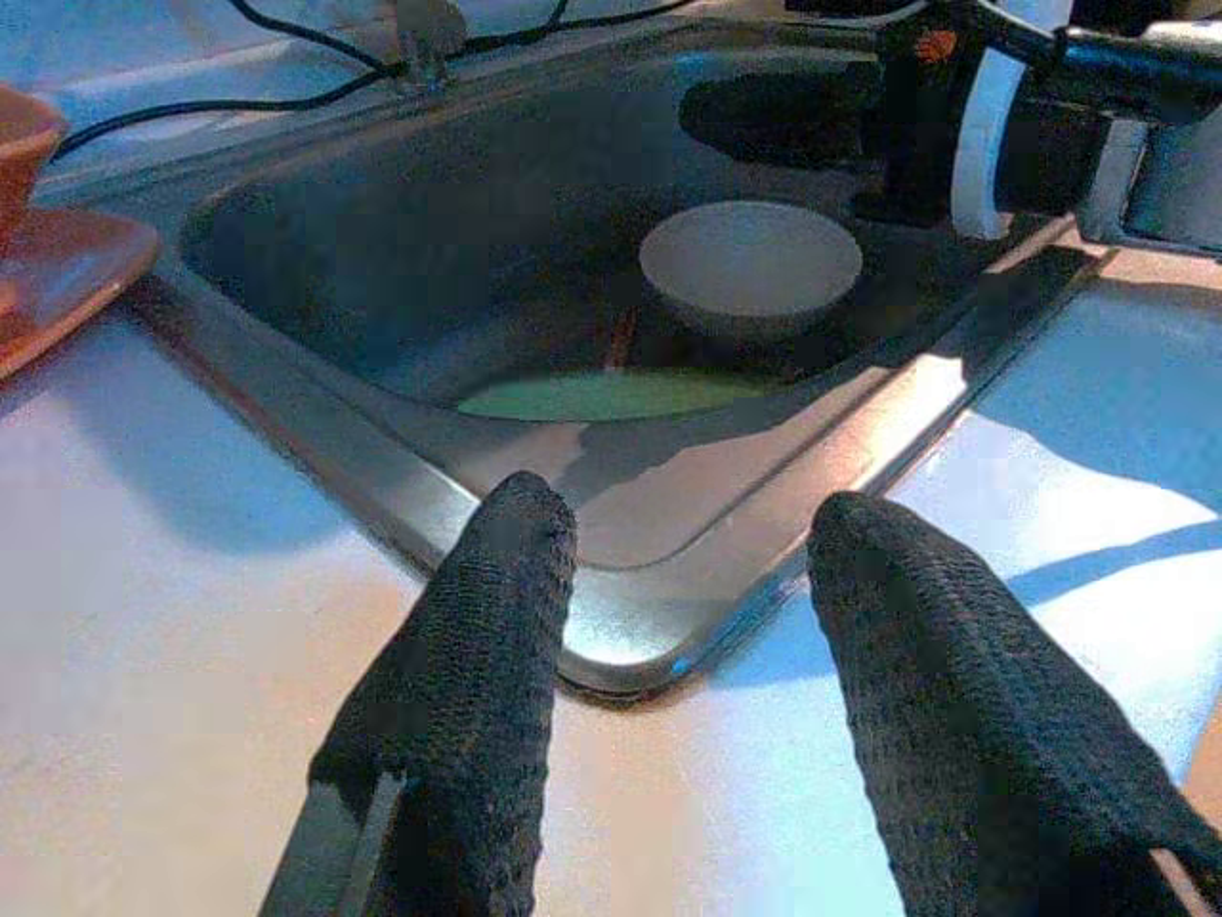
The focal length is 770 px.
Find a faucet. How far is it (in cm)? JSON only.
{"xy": [430, 27], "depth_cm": 47.4}
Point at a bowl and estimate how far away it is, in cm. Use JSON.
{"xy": [27, 148], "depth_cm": 22.3}
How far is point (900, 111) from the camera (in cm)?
22.1
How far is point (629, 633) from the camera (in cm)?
14.7
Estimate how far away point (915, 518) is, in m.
0.09
